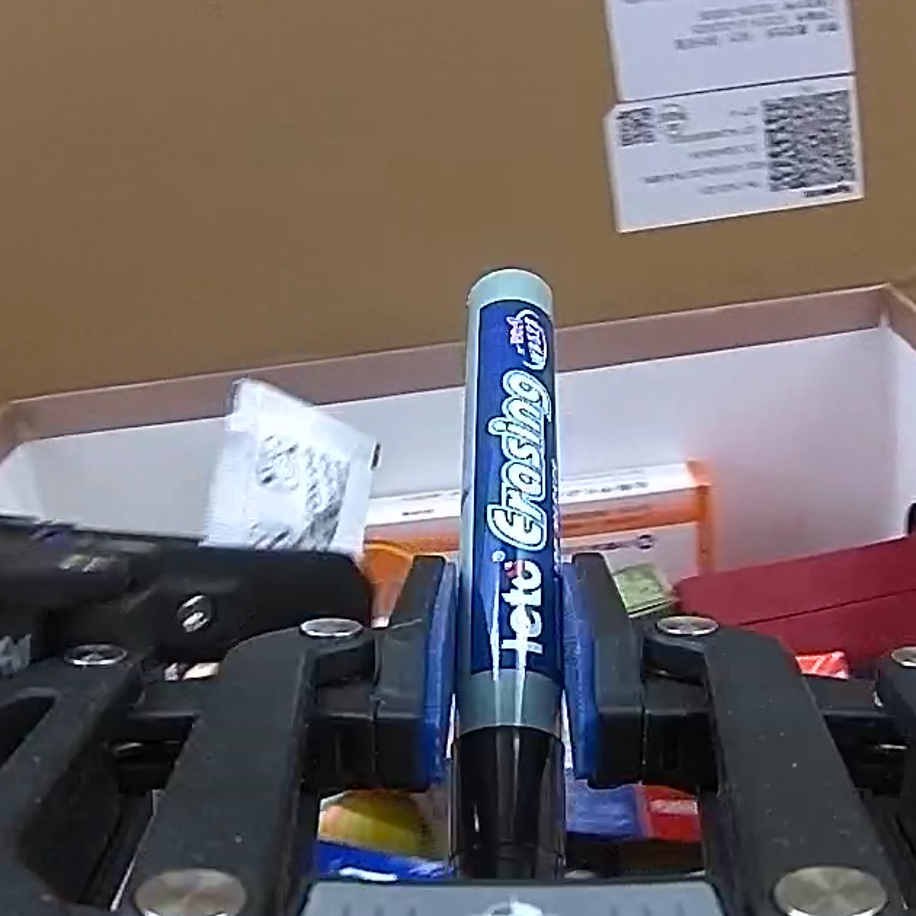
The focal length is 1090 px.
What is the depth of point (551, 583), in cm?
13.1
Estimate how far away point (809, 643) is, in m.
0.280
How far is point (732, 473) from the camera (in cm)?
35.6
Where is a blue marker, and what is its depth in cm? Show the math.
Pixel: (511, 608)
Edges: (458, 573), (557, 573)
Apparent size = 557 − 458 = 99 px
Real size ≈ 1.2 cm
Depth = focal length × real size ÷ apparent size = 1090 × 1.2 ÷ 99 = 13.2 cm
